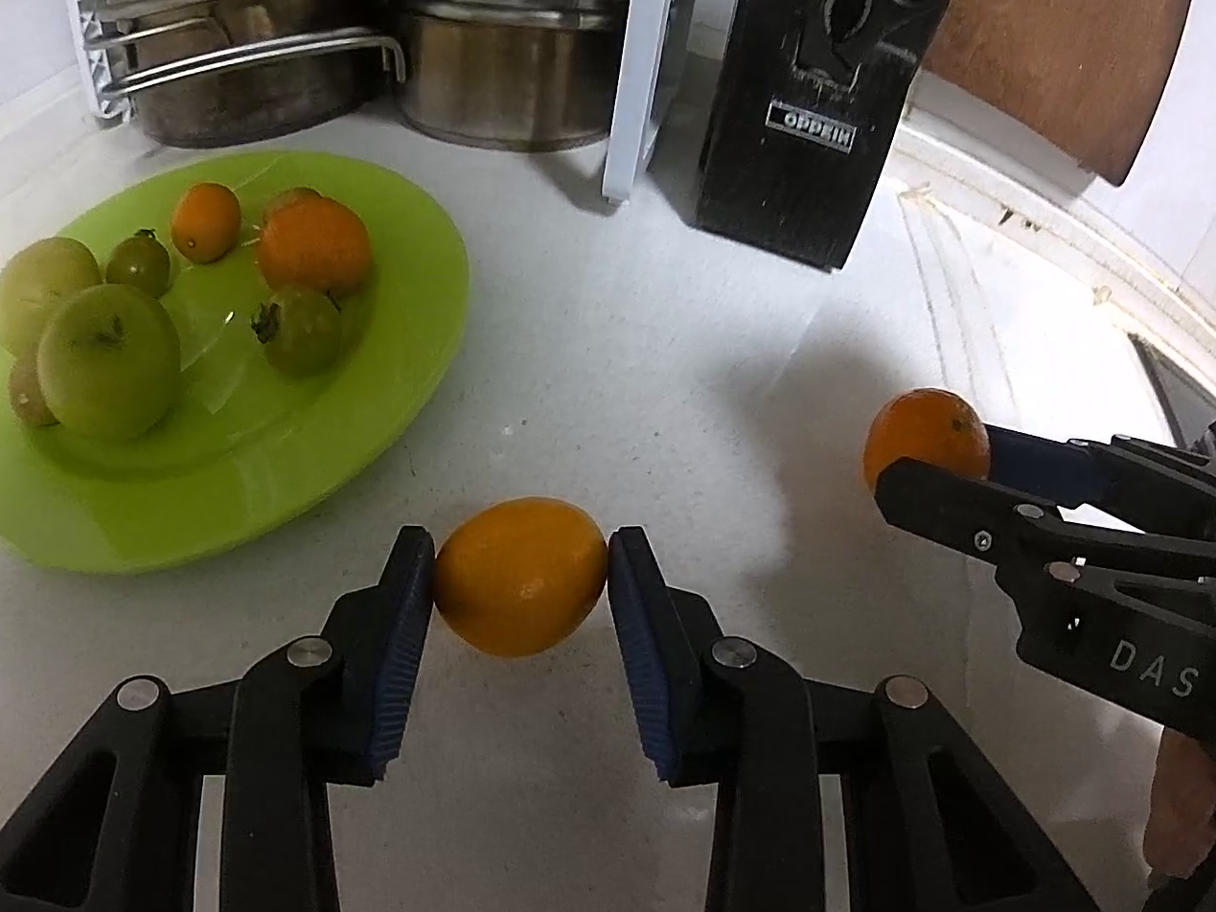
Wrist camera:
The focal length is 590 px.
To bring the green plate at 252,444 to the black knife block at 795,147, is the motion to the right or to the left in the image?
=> right
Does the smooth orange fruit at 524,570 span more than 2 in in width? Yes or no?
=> no
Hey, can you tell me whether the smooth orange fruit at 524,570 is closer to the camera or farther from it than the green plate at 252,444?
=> closer
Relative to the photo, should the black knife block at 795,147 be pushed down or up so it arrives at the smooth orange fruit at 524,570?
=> down
